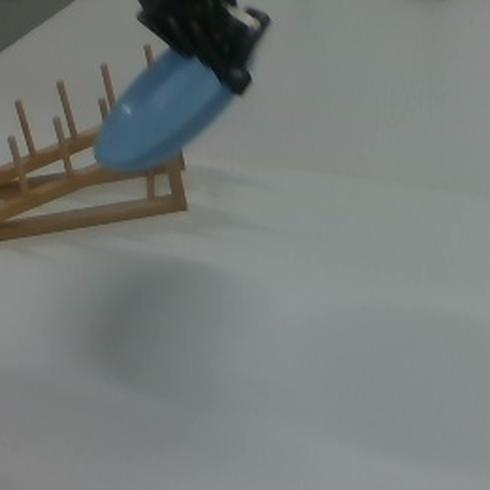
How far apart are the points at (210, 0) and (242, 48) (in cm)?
5.0
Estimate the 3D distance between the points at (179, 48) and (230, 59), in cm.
4.9
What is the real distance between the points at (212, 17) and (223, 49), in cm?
4.5
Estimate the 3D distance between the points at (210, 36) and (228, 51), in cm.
3.7
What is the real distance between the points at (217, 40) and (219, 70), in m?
0.039
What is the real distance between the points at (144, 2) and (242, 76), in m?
0.126
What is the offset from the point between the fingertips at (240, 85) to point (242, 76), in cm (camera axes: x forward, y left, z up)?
-2.6, -0.2, 0.5
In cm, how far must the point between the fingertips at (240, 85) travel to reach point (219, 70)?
3.3
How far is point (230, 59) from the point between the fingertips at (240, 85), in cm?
5.1
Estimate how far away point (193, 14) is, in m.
0.920
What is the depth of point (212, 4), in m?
0.897
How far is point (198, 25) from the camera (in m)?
0.914
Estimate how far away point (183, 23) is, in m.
0.937
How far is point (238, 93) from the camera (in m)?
0.996
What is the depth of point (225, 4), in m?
0.905
